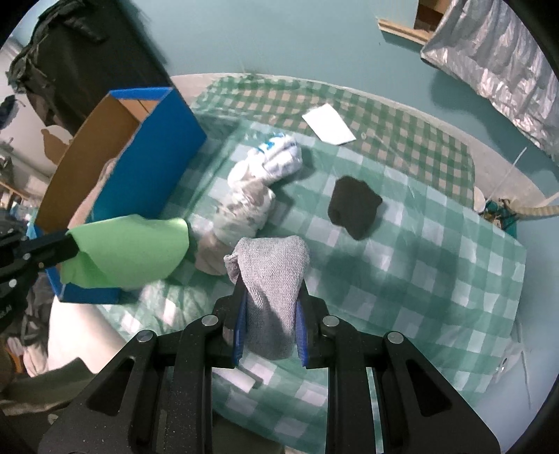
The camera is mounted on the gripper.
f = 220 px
<question>Relative to the grey knitted sock near (274,279), how far back does the spot at (110,93) sit? Roughly is fine.</question>
<answer>roughly 0.17m</answer>
<question>distance from camera to the checked tablecloth near (419,279)? Roughly is fine.</question>
<answer>roughly 0.21m</answer>
<question>I want to know how far the box near (154,147) is from the camera. Roughly is fine.</question>
<answer>roughly 0.23m</answer>
<question>Of the green cloth near (133,251) and the spot at (405,104), which sits deeper in the scene?</question>
<answer>the spot at (405,104)</answer>
